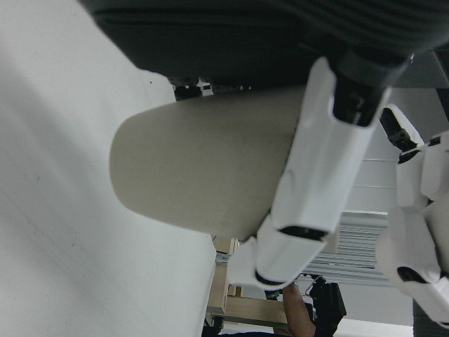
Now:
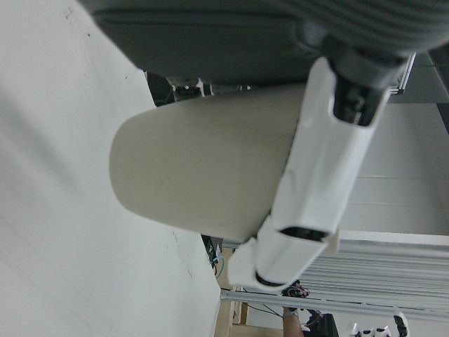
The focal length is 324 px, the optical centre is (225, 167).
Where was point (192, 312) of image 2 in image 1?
[185, 265]
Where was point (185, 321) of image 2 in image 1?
[177, 273]
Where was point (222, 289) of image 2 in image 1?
[218, 252]
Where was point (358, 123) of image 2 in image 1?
on the gripper
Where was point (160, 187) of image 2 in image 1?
moved
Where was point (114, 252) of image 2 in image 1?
[80, 136]
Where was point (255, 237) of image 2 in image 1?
on the gripper
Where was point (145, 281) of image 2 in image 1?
hidden
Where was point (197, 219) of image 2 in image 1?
moved
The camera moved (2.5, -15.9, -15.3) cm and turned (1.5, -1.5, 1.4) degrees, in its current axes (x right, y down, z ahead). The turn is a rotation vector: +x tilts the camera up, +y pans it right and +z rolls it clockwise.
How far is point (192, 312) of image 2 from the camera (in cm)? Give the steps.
Match in image 1: (185, 265)
Lens distortion: small
With the camera's turn undone = (185, 265) rotated by (-1.5, 1.5, -1.4) degrees = (196, 275)
Parallax in y = 275 − 312 = -37 px
Pixels from centre = 275 − 167 = 108 px
Depth = (focal length × move down − pixels from centre × move ahead) ÷ parallax = (324 × (-15.9) − 108 × (-15.3)) ÷ (-37) = (-5151.6 − (-1652.4)) ÷ (-37) = -3499.2 ÷ (-37) = 94.6 cm
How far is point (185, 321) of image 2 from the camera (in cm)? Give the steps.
Match in image 1: (177, 273)
Lens distortion: small
With the camera's turn undone = (177, 273) rotated by (-1.5, 1.5, -1.4) degrees = (188, 283)
Parallax in y = 283 − 321 = -38 px
Pixels from centre = 283 − 167 = 116 px
Depth = (focal length × move down − pixels from centre × move ahead) ÷ parallax = (324 × (-15.9) − 116 × (-15.3)) ÷ (-38) = (-5151.6 − (-1774.8)) ÷ (-38) = -3376.8 ÷ (-38) = 88.9 cm
